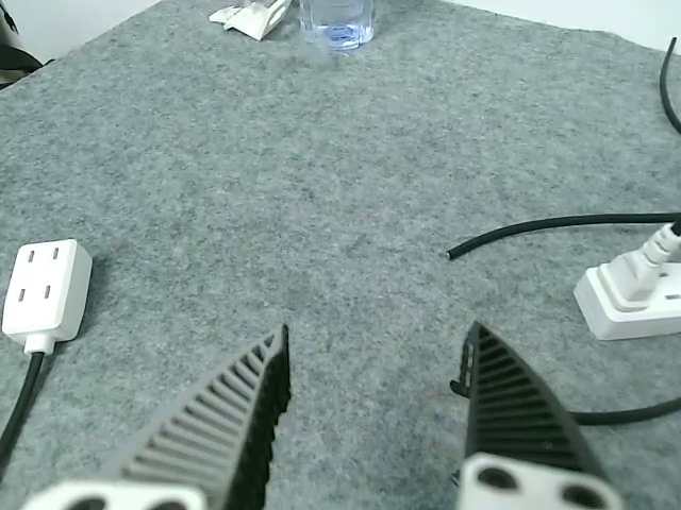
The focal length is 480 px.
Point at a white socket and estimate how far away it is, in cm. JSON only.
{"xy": [43, 286], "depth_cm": 22.7}
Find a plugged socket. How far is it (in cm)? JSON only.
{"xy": [629, 298], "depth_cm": 20.4}
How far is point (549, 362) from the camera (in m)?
0.213
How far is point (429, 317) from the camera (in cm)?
23.0
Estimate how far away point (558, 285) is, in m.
0.240
